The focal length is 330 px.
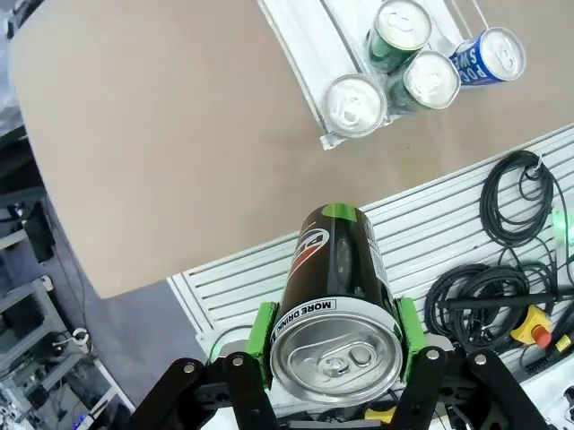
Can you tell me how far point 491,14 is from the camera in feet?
1.041

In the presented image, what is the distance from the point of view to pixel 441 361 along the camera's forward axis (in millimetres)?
93

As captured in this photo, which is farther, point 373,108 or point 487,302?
point 487,302

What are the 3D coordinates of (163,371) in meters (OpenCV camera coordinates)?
(-0.763, 0.949, 1.772)

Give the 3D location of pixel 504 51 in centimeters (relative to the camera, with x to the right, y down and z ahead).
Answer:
(19.9, -15.3, 22.1)

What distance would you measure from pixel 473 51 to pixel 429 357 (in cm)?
27.7

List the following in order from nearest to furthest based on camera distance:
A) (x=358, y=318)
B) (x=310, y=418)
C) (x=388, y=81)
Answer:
1. (x=358, y=318)
2. (x=388, y=81)
3. (x=310, y=418)

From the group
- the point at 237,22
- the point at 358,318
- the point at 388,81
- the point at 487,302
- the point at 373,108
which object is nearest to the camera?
the point at 358,318

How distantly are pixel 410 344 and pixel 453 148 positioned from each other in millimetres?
357

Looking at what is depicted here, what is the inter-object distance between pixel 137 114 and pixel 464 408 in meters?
0.500

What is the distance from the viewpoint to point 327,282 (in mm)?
127

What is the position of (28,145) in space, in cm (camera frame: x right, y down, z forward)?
(-134.3, -38.1, 127.9)

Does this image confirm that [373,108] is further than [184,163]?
No

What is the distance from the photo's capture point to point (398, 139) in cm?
39.3

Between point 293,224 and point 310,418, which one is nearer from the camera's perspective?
point 293,224

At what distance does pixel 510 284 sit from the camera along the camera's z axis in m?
0.541

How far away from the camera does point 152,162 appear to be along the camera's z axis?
45.2 centimetres

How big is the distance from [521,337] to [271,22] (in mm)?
746

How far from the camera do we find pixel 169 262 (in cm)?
49.7

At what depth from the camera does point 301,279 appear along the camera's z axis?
0.447ft

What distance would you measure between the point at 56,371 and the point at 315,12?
7.556 feet

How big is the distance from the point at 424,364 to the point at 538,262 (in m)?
0.662

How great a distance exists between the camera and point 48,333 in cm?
166.0
